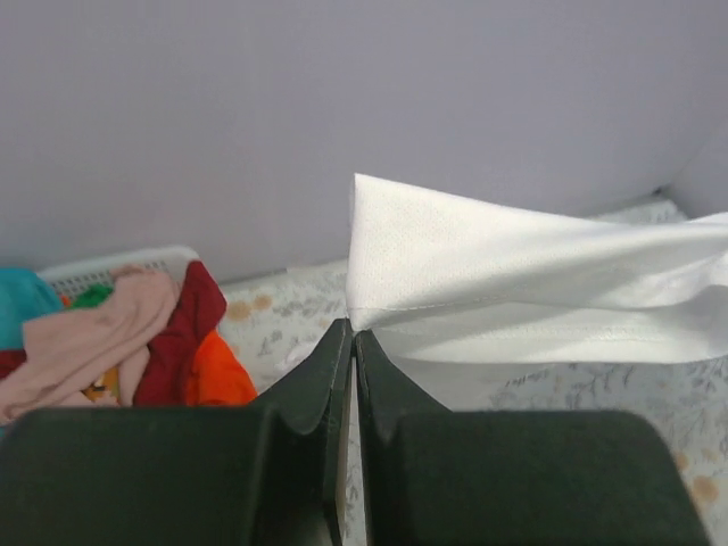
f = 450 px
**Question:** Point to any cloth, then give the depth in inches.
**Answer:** (x=512, y=284), 6.4 inches

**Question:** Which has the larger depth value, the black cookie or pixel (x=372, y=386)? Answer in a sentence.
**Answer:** This photo doesn't show any black cookie.

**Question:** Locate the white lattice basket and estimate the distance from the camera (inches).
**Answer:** (x=102, y=264), 24.1 inches

